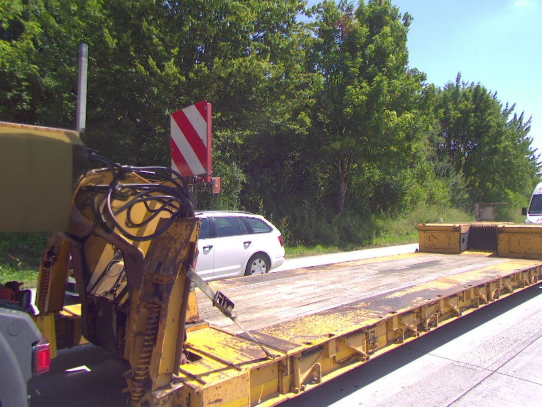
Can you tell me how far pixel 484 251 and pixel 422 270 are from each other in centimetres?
364

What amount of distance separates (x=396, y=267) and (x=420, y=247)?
3.61 m

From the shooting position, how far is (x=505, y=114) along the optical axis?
41.2 metres

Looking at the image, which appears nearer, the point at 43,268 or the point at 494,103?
the point at 43,268

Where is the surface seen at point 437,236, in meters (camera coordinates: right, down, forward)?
(3.90, 0.75, 9.75)

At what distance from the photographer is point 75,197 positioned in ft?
6.24

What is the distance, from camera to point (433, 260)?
25.1ft

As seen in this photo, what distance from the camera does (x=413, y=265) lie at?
22.6 feet

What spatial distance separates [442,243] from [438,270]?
12.3 feet

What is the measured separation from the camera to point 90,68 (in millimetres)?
2374

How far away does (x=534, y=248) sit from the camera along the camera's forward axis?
8406mm

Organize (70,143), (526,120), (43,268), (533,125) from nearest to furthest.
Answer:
1. (70,143)
2. (43,268)
3. (533,125)
4. (526,120)

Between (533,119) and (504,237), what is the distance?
37.8 m

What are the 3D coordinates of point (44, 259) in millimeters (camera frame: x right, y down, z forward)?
(-2291, 545, 3962)

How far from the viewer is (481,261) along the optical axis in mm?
7508

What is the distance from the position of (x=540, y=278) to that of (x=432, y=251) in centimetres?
247

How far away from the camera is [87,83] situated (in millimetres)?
2370

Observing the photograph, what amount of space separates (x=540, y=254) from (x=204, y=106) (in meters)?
8.39

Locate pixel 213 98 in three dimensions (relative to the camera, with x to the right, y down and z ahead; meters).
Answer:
(-0.34, -0.59, 2.34)

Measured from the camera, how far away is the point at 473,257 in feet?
26.4

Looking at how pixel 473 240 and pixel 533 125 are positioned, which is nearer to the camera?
pixel 473 240

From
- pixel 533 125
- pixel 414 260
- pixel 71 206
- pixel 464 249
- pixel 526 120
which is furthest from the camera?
pixel 526 120

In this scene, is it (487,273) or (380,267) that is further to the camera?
(380,267)
